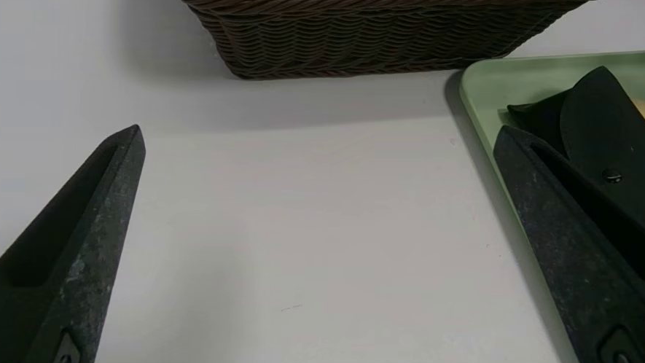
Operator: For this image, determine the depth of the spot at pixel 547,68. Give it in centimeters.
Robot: ~39 cm
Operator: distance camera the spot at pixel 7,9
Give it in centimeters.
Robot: ~37 cm
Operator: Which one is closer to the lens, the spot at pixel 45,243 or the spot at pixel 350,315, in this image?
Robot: The spot at pixel 45,243
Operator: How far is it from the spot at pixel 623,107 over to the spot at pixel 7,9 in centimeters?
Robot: ~48 cm
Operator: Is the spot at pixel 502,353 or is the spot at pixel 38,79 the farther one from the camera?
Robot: The spot at pixel 38,79
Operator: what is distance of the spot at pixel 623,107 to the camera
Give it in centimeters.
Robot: ~32 cm
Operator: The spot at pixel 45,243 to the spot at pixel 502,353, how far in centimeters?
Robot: ~25 cm
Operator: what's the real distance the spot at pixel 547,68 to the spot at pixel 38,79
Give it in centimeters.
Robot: ~40 cm
